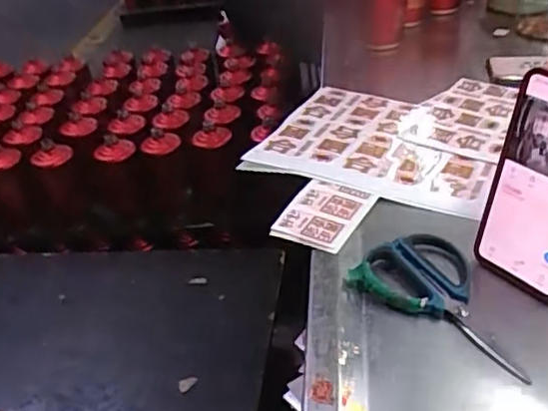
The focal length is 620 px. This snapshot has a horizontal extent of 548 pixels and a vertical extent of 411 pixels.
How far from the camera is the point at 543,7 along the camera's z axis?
3.309 feet

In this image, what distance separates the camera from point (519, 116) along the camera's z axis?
47.6 centimetres

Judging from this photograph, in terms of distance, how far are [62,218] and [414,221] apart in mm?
957

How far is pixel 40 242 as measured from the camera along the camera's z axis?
1360 millimetres

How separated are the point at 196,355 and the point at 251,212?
0.323 m

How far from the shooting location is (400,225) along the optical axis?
603 mm

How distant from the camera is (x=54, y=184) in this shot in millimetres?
1346

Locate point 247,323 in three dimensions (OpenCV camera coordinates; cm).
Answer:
(-4.4, 19.5, 102.4)

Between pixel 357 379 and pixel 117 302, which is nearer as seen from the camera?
pixel 357 379

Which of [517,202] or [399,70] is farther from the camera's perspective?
[399,70]

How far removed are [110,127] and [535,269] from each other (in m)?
0.999

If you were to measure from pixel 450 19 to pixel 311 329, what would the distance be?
0.774m

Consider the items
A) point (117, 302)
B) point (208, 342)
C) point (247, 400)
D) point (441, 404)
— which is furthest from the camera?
point (117, 302)

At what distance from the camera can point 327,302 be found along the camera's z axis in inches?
19.94

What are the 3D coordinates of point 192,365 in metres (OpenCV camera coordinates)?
(-0.131, 0.257, 1.001)

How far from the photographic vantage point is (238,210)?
1245mm

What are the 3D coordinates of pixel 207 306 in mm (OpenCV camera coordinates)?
(-115, 175, 1078)

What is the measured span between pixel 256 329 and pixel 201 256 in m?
0.224

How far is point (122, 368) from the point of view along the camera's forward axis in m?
1.057

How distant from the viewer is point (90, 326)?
45.30 inches

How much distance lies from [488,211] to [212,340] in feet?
2.023

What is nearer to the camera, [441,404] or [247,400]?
[441,404]

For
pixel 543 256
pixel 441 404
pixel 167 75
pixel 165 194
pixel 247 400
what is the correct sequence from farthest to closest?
pixel 167 75
pixel 165 194
pixel 247 400
pixel 543 256
pixel 441 404
